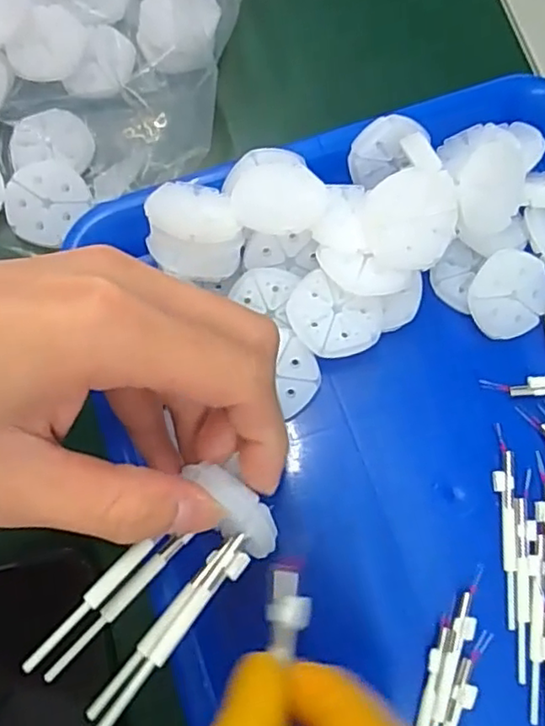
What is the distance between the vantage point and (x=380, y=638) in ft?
0.83

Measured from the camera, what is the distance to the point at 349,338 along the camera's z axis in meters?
0.26

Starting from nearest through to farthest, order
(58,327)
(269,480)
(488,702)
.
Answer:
(58,327) < (269,480) < (488,702)

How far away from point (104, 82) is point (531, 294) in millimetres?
227

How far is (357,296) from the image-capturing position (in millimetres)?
256

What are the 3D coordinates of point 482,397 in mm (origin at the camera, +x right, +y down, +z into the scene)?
(92, 15, 276)

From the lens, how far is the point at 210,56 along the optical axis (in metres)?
0.31

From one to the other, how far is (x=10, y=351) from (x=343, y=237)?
0.14 m

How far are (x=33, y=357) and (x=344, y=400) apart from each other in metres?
0.15

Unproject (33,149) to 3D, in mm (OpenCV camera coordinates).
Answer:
(-113, -102, 301)

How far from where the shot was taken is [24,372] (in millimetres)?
164

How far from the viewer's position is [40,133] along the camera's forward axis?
0.986 ft

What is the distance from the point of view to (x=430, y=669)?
0.814ft

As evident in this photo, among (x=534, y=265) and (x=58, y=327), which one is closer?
(x=58, y=327)

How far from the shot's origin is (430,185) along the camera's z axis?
24.3cm

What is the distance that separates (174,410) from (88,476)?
0.140ft

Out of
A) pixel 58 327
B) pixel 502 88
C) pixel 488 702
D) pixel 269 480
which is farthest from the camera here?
pixel 502 88

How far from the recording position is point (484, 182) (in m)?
0.26

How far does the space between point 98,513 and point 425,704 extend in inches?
5.96

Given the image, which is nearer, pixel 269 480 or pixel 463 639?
pixel 269 480

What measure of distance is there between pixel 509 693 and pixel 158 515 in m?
0.16

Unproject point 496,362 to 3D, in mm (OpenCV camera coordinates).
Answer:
(99, -1, 279)
